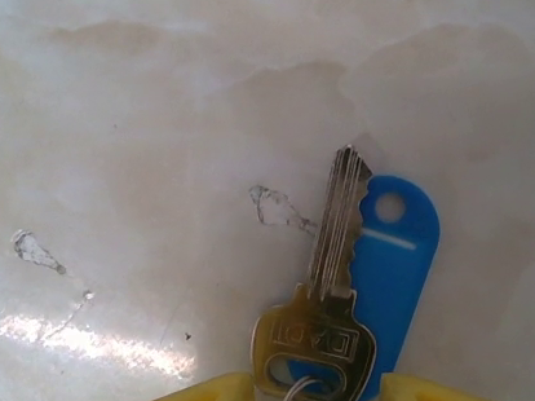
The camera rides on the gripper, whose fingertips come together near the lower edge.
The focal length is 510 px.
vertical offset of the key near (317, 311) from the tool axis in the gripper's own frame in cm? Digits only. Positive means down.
-0.9

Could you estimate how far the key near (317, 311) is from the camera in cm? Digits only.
10.2

